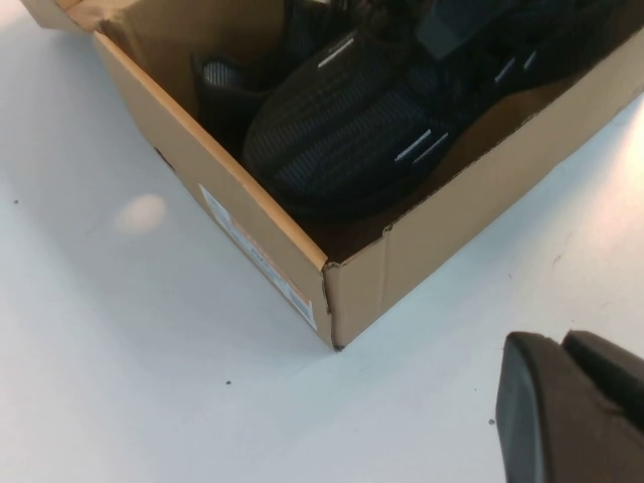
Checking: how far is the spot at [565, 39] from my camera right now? 14 in
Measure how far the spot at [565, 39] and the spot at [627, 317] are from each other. 7 in
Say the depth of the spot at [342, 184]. 13 in
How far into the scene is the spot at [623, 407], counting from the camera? 3 in
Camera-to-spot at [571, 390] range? 3 in
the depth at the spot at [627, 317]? 15 in
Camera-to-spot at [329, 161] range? 13 in
